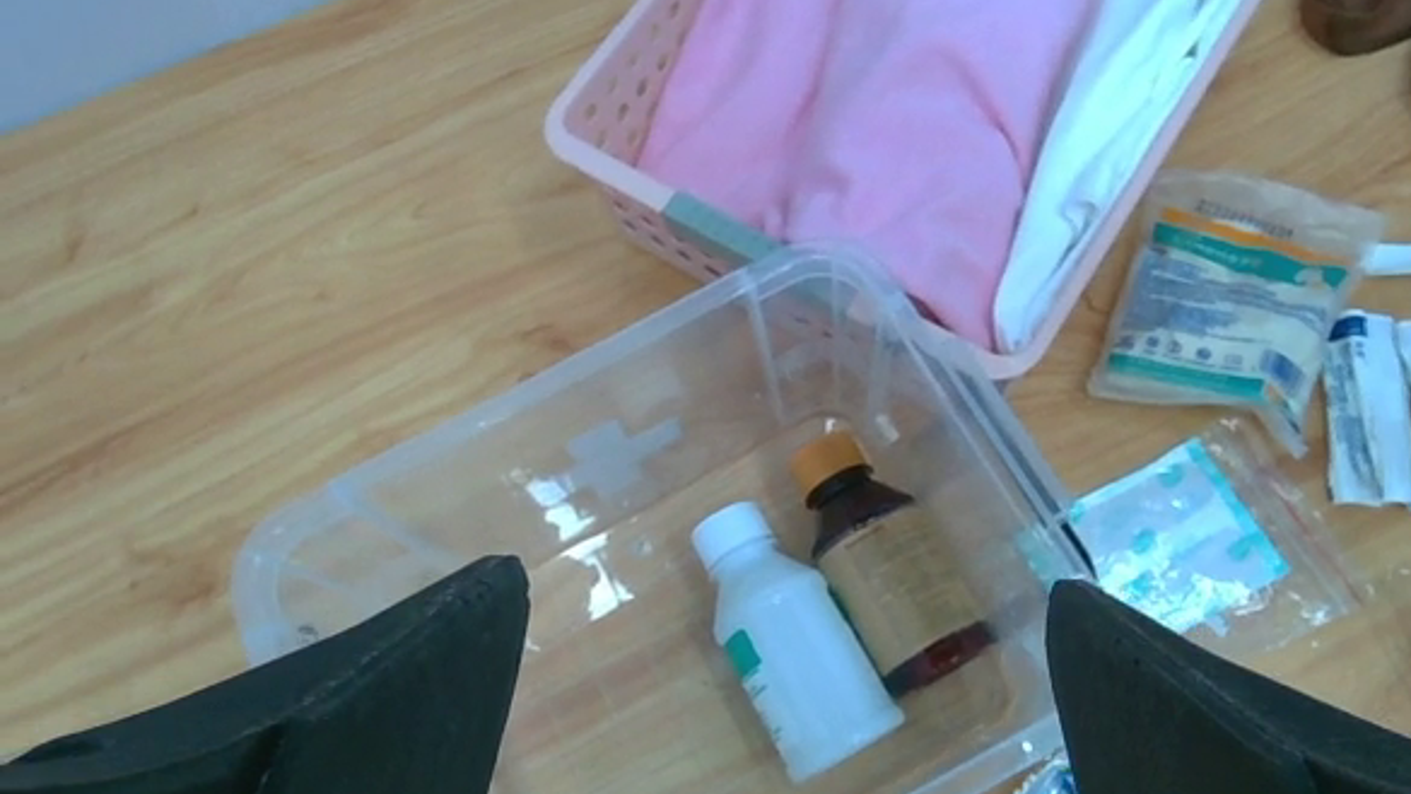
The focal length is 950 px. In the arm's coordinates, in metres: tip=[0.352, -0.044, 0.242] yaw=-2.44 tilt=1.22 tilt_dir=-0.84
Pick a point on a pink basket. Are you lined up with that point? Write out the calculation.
Pink basket: pixel (596, 119)
Going straight down, the gripper lands at: (831, 712)
Error right in the image ≈ -0.096 m
Error up in the image ≈ 0.229 m
Image right, in the arm's axes = (cos(yaw), sin(yaw)) = (cos(-2.44), sin(-2.44)) = (-0.764, -0.645)
Image up, in the arm's axes = (-sin(yaw), cos(yaw)) = (0.645, -0.764)
Move = error right * image right + error up * image up = -0.096 * (-0.764, -0.645) + 0.229 * (0.645, -0.764) = (0.221, -0.113) m
Goal = tip + move = (0.352, -0.044) + (0.221, -0.113) = (0.573, -0.157) m
Length of the move = sqrt(0.221^2 + (-0.113)^2) = 0.248 m
Lined up (within 0.02 m)? 0.248 >= 0.02, so no
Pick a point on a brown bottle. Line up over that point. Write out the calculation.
Brown bottle: pixel (920, 621)
Going straight down, the gripper lands at: (831, 712)
Error right in the image ≈ 0.031 m
Error up in the image ≈ 0.032 m
Image right, in the arm's axes = (cos(yaw), sin(yaw)) = (cos(-2.44), sin(-2.44)) = (-0.764, -0.645)
Image up, in the arm's axes = (-sin(yaw), cos(yaw)) = (0.645, -0.764)
Move = error right * image right + error up * image up = 0.031 * (-0.764, -0.645) + 0.032 * (0.645, -0.764) = (-0.003, -0.044) m
Goal = tip + move = (0.352, -0.044) + (-0.003, -0.044) = (0.349, -0.088) m
Length of the move = sqrt((-0.003)^2 + (-0.044)^2) = 0.044 m
Lined up before the move (within 0.02 m)? 0.044 >= 0.02, so no
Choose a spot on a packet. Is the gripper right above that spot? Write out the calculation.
Packet: pixel (1245, 269)
Going straight down, the gripper lands at: (831, 712)
Error right in the image ≈ 0.173 m
Error up in the image ≈ 0.189 m
Image right, in the arm's axes = (cos(yaw), sin(yaw)) = (cos(-2.44), sin(-2.44)) = (-0.764, -0.645)
Image up, in the arm's axes = (-sin(yaw), cos(yaw)) = (0.645, -0.764)
Move = error right * image right + error up * image up = 0.173 * (-0.764, -0.645) + 0.189 * (0.645, -0.764) = (-0.010, -0.256) m
Goal = tip + move = (0.352, -0.044) + (-0.010, -0.256) = (0.342, -0.300) m
Length of the move = sqrt((-0.010)^2 + (-0.256)^2) = 0.256 m
Lined up (within 0.02 m)? 0.256 >= 0.02, so no
